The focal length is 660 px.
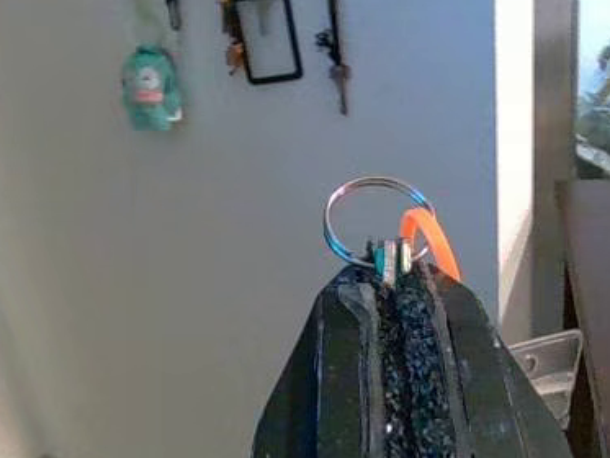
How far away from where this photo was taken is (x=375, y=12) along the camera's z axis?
0.61 m

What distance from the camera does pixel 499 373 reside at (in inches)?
3.05

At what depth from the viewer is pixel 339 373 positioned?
7.8 centimetres

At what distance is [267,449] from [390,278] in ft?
0.10

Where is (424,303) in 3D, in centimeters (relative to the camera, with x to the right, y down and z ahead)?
(1.6, 1.0, 8.8)

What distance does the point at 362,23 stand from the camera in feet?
2.06

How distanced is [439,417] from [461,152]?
22.33 inches

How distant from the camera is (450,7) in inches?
22.80

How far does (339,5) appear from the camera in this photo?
641 mm

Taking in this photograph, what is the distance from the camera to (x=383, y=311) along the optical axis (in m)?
0.09

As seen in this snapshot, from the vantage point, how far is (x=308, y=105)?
0.69 m

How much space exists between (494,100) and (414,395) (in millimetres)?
567

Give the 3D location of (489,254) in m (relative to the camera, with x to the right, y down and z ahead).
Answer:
(0.177, 0.024, 0.633)

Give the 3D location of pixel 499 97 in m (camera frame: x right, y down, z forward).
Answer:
(0.182, -0.123, 0.612)

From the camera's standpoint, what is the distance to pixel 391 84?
2.076 feet
